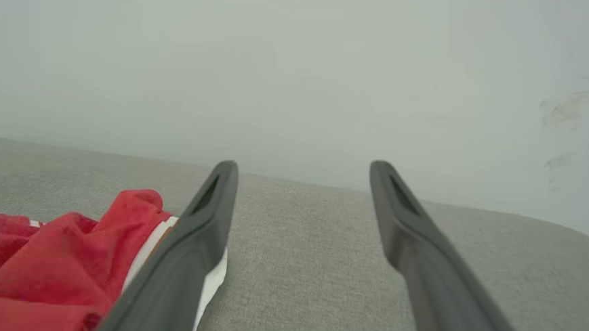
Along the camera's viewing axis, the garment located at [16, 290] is 0.185 m out.
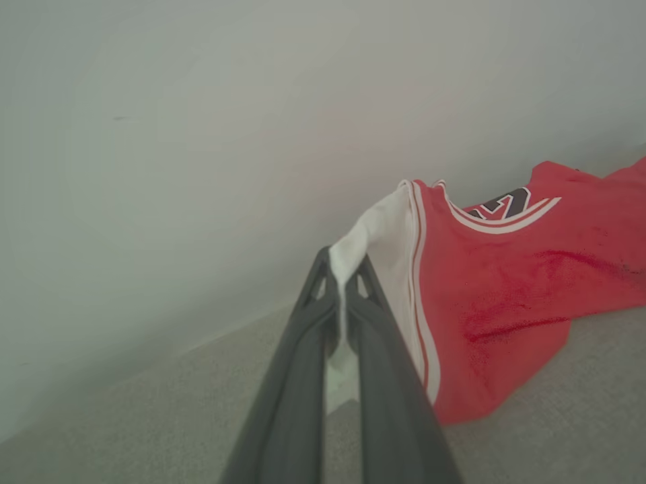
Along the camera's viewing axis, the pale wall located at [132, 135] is 0.326 m out.
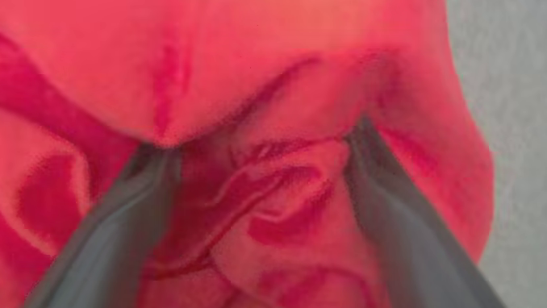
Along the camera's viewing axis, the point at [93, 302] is 0.065 m out.
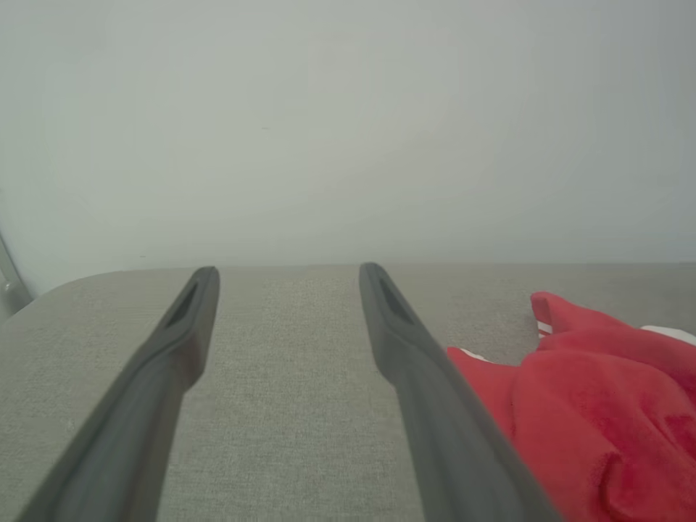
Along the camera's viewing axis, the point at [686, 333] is 0.339 m out.
